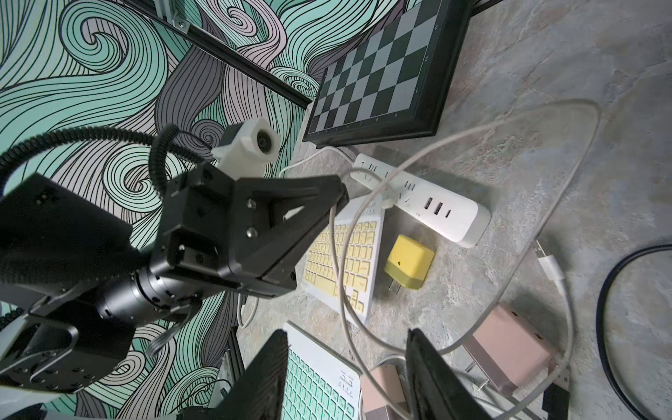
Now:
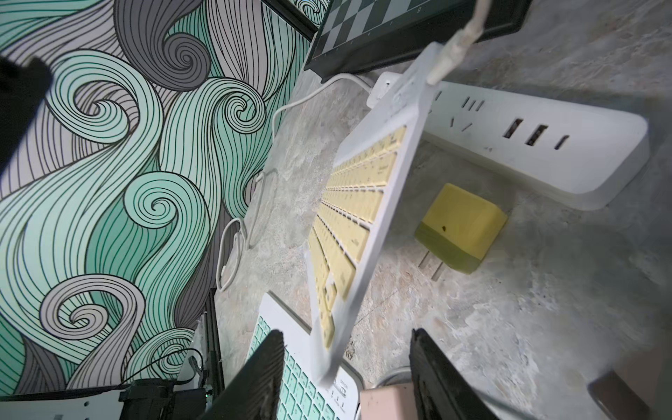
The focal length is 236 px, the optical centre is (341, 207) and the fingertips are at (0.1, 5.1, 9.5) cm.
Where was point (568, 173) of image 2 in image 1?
[451, 230]
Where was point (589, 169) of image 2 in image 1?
[459, 228]
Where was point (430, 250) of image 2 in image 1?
[394, 278]
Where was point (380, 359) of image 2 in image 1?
[373, 355]
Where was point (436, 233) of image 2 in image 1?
[395, 267]
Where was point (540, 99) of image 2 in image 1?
[439, 187]
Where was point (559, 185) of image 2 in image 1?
[448, 237]
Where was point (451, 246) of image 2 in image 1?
[404, 274]
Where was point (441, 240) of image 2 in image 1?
[398, 271]
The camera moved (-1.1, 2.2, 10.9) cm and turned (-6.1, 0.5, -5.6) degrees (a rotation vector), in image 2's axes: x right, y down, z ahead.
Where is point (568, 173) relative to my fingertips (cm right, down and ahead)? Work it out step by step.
Match in image 1: (451, 230)
Lens distortion: small
Corrected for the turn = (451, 230) rotated by (6.1, -0.5, 5.6) degrees = (446, 215)
Shift in x = 446 - 568 = -122 px
Pixels from centre = 446 - 341 = 105 px
Depth = (focal length * move right - pixels from centre * move ahead) / shift = (236 * (-1.1) - 105 * 10.9) / (-122) = (-259.6 - 1144.5) / (-122) = -1404.1 / (-122) = 11.5 cm
Right of the camera = (x - centre x) * depth / focal length = (568 - 341) * 11.5 / 236 = 11.1 cm
Down from the camera = (y - centre y) * depth / focal length = (173 - 207) * 11.5 / 236 = -1.7 cm
Offset = (right, down, depth) - fingertips = (11.1, -1.7, 11.5) - (0.1, 5.1, 9.5) = (11.0, -6.8, 2.0) cm
Between the fingers? no
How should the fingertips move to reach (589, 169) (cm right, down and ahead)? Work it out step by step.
Match in image 1: (459, 228)
Lens distortion: small
Corrected for the turn = (459, 228) rotated by (6.1, -0.5, 5.6) degrees = (454, 214)
Shift in x = 454 - 589 = -135 px
Pixels from centre = 454 - 341 = 113 px
Depth = (focal length * move right - pixels from centre * move ahead) / shift = (236 * (-1.1) - 113 * 10.9) / (-135) = (-259.6 - 1231.7) / (-135) = -1491.3 / (-135) = 11.0 cm
Right of the camera = (x - centre x) * depth / focal length = (589 - 341) * 11.0 / 236 = 11.6 cm
Down from the camera = (y - centre y) * depth / focal length = (169 - 207) * 11.0 / 236 = -1.8 cm
Offset = (right, down, depth) - fingertips = (11.6, -1.8, 11.0) - (0.1, 5.1, 9.5) = (11.5, -6.9, 1.5) cm
Between the fingers? no
